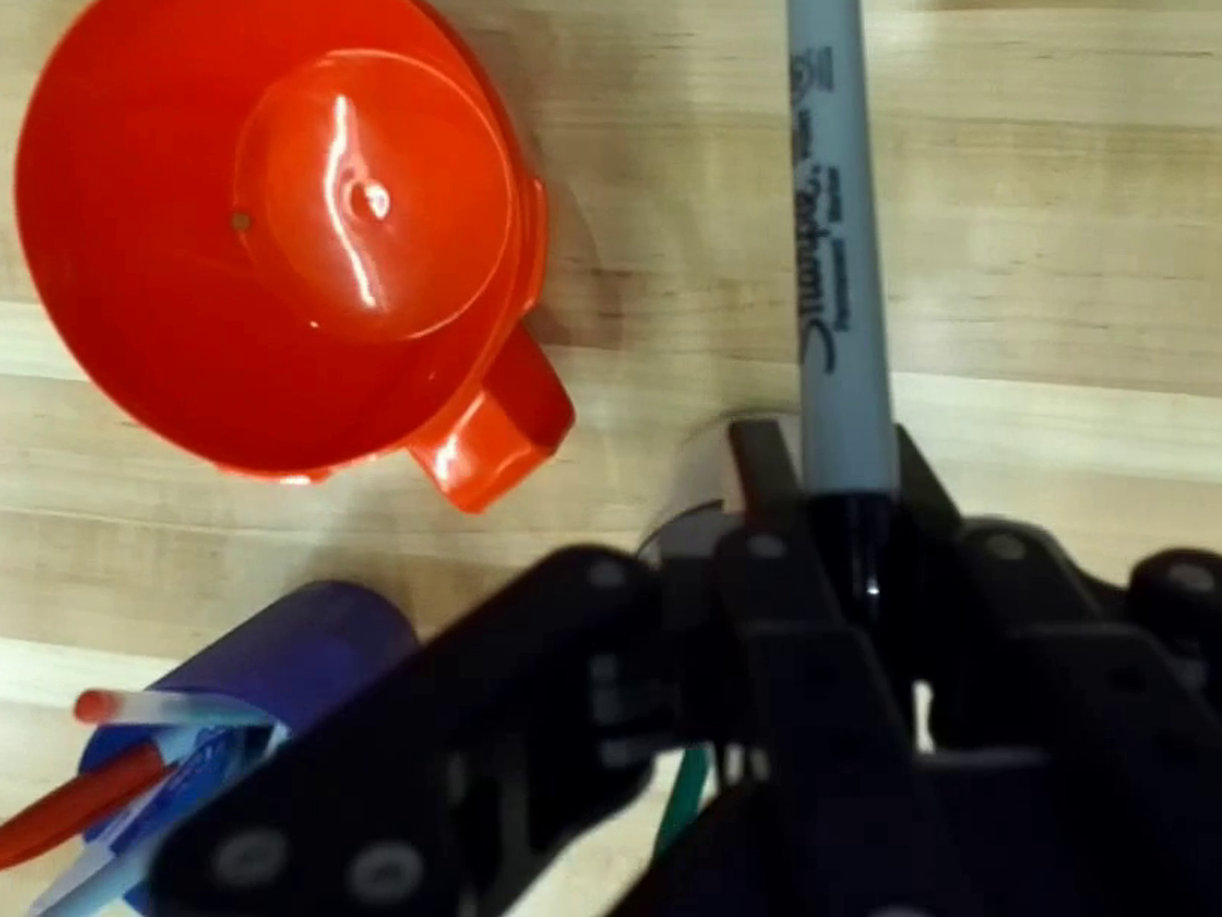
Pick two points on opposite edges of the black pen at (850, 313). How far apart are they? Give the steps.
Actual size ≈ 1.3 cm
Opposite edges: (798, 318), (883, 311)
Size in the image = √((883 − 798)² + (318 − 311)²) = 85 px
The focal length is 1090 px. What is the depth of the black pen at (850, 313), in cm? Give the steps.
Depth = focal length × actual size / size in the image = 1090 × 1.3 / 85 = 16.7 cm
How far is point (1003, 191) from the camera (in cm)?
32.7
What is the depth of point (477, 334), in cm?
30.3
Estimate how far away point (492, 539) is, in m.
0.379
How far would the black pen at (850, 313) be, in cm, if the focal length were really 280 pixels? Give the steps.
Depth = focal length × actual size / size in the image = 280 × 1.3 / 85 = 4.3 cm
